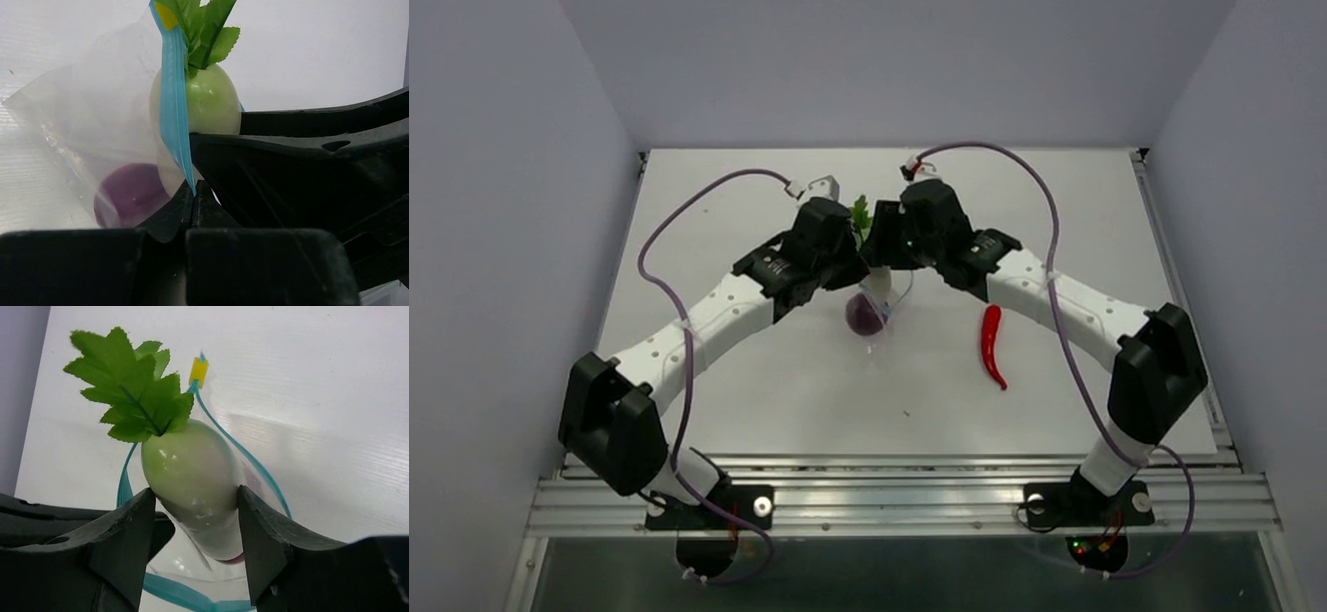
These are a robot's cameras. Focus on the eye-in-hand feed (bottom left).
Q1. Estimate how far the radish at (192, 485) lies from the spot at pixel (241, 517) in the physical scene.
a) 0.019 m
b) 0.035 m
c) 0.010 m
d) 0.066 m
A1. b

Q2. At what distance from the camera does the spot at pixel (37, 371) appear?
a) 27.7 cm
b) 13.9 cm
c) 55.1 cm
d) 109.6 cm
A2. c

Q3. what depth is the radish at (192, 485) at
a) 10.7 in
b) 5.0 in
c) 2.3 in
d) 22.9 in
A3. b

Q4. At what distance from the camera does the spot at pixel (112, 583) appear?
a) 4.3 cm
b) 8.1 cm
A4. b

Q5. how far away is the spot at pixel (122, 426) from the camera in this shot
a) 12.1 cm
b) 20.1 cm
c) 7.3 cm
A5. a

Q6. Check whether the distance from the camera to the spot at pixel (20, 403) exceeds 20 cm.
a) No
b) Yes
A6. b

